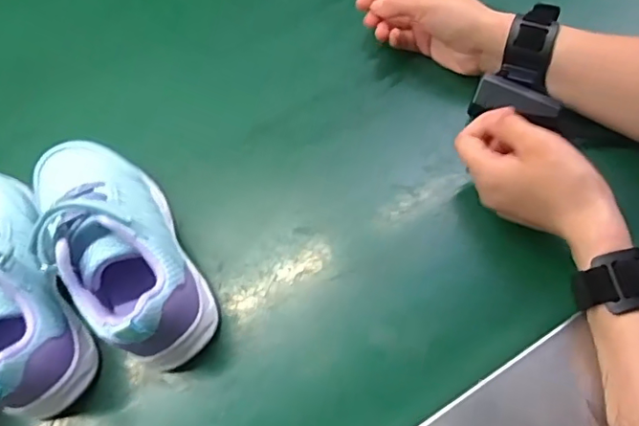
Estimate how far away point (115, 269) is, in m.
0.353
